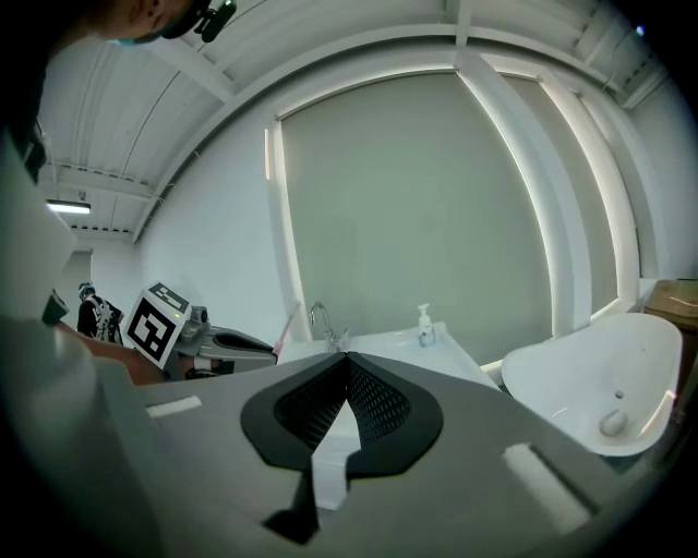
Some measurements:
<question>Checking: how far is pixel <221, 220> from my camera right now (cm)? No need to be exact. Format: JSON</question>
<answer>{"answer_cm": 101}</answer>
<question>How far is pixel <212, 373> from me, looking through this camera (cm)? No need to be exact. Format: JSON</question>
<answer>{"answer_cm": 14}</answer>
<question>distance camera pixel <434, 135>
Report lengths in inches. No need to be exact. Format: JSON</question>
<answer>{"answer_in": 31}</answer>
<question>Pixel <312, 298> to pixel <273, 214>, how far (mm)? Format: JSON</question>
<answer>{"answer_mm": 566}</answer>
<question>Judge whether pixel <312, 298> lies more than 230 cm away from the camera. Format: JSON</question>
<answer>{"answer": false}</answer>
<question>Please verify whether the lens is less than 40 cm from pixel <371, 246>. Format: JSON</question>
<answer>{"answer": false}</answer>
